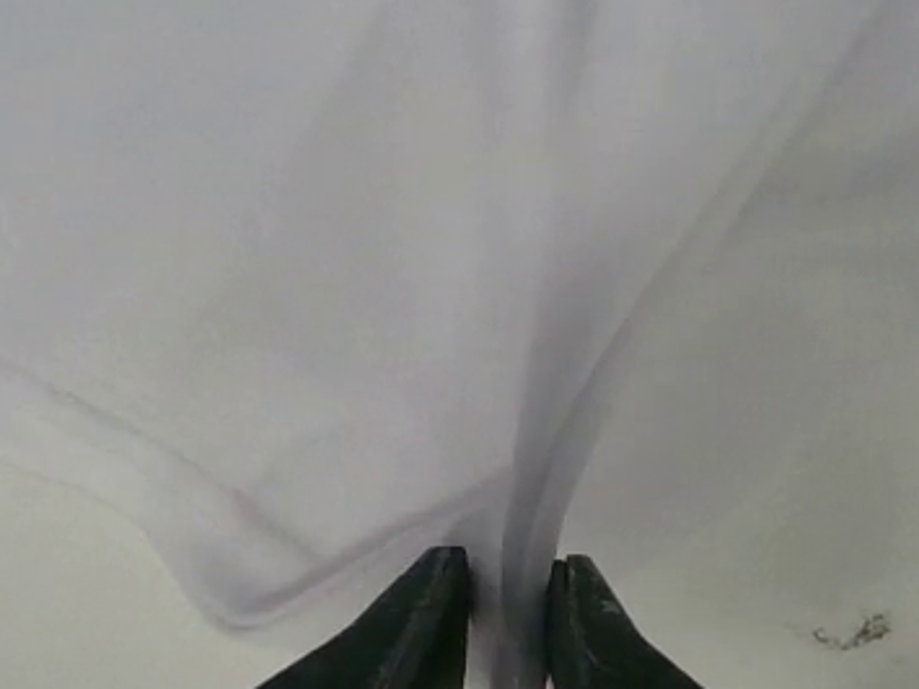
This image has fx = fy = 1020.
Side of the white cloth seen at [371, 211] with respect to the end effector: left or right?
left
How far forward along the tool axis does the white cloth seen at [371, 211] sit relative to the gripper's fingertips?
2.4 in
